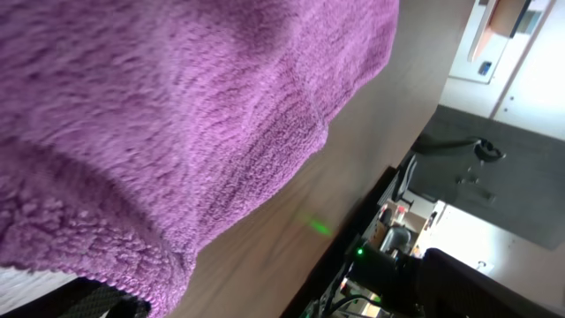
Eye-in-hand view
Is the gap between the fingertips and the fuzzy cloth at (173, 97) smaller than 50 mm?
No.

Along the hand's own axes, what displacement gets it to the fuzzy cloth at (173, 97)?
42 mm left, then 45 mm up, then 38 mm forward.

